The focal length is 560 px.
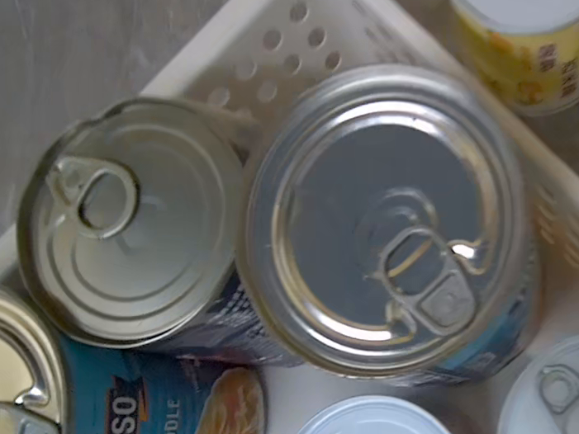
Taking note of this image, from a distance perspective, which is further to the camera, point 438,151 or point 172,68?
point 172,68

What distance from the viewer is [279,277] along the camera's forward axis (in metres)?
0.167

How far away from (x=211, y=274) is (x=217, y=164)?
0.031 meters

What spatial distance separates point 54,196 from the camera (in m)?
0.210

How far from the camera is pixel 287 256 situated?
0.553ft

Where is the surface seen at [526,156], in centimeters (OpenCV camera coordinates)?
(7.4, -2.0, 17.1)

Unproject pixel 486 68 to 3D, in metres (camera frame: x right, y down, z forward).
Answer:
(0.086, -0.063, 0.247)

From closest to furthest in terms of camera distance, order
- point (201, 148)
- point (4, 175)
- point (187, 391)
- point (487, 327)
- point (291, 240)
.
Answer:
point (487, 327), point (291, 240), point (201, 148), point (187, 391), point (4, 175)

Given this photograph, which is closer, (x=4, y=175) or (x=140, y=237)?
(x=140, y=237)

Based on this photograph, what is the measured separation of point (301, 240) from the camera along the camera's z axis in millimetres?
168

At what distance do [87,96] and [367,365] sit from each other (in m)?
0.268

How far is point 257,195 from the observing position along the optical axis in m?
0.177

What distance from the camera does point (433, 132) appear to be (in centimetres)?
15.8

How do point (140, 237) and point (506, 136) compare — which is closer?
point (506, 136)

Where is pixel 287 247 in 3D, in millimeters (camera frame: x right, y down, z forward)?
(0, 9, 169)

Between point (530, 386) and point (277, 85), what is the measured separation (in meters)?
0.162

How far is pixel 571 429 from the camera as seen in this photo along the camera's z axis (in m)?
0.162

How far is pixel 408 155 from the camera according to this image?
0.161 metres

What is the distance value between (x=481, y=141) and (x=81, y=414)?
0.457ft

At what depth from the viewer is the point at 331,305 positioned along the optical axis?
0.159m

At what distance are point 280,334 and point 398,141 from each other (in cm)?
6.1

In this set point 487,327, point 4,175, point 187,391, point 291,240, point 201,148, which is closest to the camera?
point 487,327

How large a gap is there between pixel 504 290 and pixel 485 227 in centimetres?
1.7
